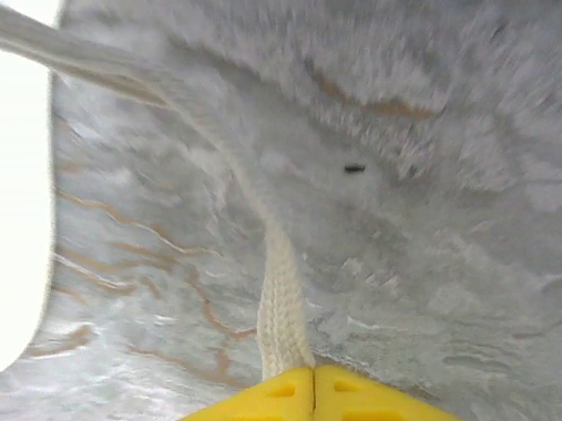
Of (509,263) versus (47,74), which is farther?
(47,74)

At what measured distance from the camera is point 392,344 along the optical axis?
0.116 metres

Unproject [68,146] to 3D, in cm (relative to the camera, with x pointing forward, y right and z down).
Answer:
(13.9, -6.6, -2.0)

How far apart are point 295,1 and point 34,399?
147 millimetres

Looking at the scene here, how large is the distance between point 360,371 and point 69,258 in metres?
0.095

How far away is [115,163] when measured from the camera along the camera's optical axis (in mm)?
135

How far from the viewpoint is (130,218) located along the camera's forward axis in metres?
0.134

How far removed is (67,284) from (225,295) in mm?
52

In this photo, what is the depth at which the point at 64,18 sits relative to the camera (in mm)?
139

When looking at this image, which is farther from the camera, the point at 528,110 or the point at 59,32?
the point at 59,32

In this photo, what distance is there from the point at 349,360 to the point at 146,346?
2.42 inches

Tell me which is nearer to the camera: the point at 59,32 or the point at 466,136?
the point at 466,136

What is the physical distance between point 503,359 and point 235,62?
111 millimetres

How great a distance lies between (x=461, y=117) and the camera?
0.113 m

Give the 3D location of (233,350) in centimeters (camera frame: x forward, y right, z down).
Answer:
(12.6, -1.4, 4.1)

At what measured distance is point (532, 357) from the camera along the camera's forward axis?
4.24 inches

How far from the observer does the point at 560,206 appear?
0.107 m

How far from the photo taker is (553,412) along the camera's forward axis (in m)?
0.106

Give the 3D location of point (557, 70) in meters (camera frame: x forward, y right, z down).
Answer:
(0.107, 0.071, -0.036)

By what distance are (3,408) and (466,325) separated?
14.7 centimetres

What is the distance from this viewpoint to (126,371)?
13.4 centimetres
